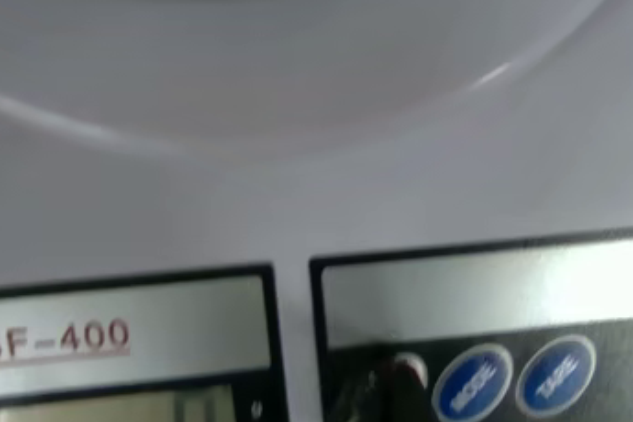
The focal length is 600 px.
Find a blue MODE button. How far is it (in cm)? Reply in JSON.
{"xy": [474, 382], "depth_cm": 9.9}
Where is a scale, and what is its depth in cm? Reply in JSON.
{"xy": [244, 144], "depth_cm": 8.9}
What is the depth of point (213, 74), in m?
0.09
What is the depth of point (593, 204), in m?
0.10
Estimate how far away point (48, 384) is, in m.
0.09
